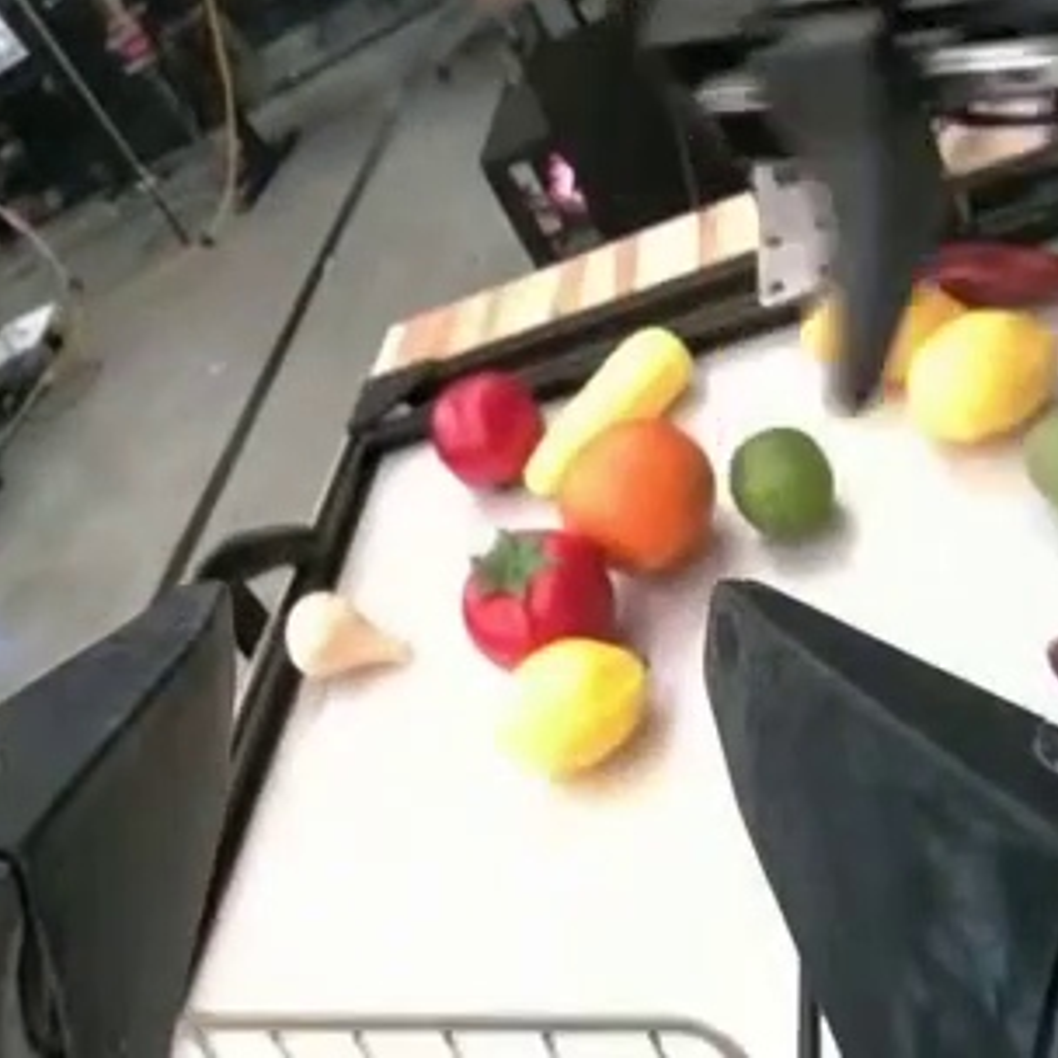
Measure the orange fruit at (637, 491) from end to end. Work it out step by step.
Real size: about 7.1 cm
Opposite edges: (592, 446), (698, 552)
Apparent size = sqrt((698 - 592)^2 + (552 - 446)^2) = 150 px
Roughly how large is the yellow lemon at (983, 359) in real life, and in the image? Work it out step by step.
Real size: about 5.8 cm
Opposite edges: (983, 311), (983, 440)
Apparent size = 440 - 311 = 129 px
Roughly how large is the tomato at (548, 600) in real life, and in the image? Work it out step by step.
Real size: about 6.8 cm
Opposite edges: (464, 600), (614, 600)
Apparent size = 614 - 464 = 150 px
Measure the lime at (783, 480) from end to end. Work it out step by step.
Real size: about 5.0 cm
Opposite edges: (783, 429), (783, 537)
Apparent size = 537 - 429 = 108 px
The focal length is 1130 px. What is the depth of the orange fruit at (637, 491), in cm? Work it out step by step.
Distance from the camera = focal length * real size / apparent size = 1130 * 7.1 / 150 = 53.5 cm
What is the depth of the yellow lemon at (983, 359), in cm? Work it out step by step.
Distance from the camera = focal length * real size / apparent size = 1130 * 5.8 / 129 = 50.8 cm
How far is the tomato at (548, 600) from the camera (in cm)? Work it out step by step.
Distance from the camera = focal length * real size / apparent size = 1130 * 6.8 / 150 = 51.2 cm
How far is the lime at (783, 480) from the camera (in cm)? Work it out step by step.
Distance from the camera = focal length * real size / apparent size = 1130 * 5.0 / 108 = 52.3 cm
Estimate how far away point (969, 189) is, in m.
0.640
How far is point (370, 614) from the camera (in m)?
0.663
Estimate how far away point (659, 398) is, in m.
0.644
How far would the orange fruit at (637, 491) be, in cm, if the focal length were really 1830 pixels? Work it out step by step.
Distance from the camera = focal length * real size / apparent size = 1830 * 7.1 / 150 = 86.6 cm
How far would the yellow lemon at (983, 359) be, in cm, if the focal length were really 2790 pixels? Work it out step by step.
Distance from the camera = focal length * real size / apparent size = 2790 * 5.8 / 129 = 125.4 cm
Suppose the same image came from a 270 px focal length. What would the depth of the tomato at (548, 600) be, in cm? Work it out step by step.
Distance from the camera = focal length * real size / apparent size = 270 * 6.8 / 150 = 12.2 cm
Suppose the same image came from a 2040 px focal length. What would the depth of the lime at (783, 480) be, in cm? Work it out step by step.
Distance from the camera = focal length * real size / apparent size = 2040 * 5.0 / 108 = 94.4 cm
